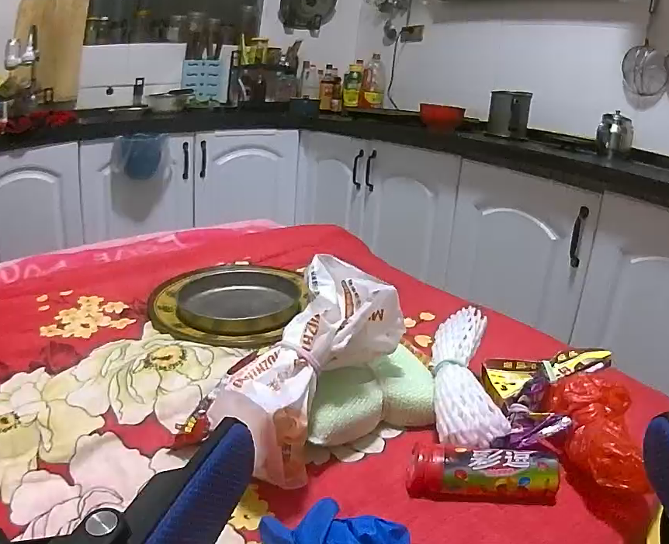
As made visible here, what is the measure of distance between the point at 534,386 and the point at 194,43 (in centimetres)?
213.8

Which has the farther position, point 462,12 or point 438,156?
point 462,12

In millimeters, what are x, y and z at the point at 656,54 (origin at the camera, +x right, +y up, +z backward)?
(901, 668, -1062)

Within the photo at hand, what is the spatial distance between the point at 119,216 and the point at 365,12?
5.198ft

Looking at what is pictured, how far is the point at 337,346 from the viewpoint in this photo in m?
0.30

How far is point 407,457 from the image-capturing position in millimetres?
306

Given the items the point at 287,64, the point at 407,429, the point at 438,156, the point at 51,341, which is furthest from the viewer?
the point at 287,64

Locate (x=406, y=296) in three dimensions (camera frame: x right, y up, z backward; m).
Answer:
(0.083, -0.029, -0.552)

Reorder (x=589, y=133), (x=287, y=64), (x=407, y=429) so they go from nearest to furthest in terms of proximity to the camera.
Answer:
(x=407, y=429)
(x=589, y=133)
(x=287, y=64)

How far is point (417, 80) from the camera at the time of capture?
1.95 meters

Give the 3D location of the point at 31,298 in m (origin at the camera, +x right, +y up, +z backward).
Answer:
(-0.356, -0.024, -0.473)

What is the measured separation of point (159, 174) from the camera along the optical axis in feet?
5.00

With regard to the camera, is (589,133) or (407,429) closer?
(407,429)

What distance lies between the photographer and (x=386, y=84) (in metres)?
2.06

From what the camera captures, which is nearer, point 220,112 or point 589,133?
point 589,133

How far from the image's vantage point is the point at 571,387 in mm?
309

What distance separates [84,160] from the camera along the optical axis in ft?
4.51

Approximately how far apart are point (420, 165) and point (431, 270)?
28.5 centimetres

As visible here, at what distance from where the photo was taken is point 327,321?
0.30 meters

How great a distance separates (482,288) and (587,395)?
2.746ft

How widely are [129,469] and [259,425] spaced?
0.12 metres

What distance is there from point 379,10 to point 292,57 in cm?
48.7

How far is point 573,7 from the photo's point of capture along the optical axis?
4.201 ft
